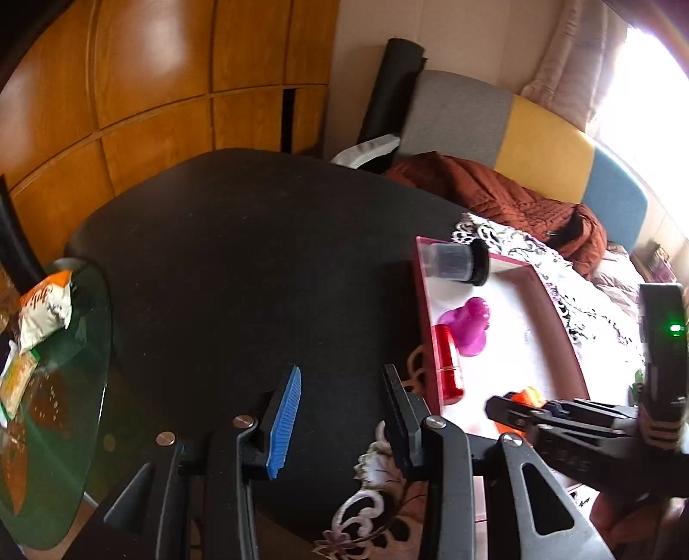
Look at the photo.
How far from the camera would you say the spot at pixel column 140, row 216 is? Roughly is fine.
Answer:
36 cm.
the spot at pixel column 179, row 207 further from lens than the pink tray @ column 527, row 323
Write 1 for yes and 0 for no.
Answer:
1
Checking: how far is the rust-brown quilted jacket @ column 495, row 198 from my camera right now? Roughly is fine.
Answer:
60 cm.
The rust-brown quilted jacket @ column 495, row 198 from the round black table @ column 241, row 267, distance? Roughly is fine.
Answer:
67 cm.
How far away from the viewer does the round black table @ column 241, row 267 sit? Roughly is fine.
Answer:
29 cm.
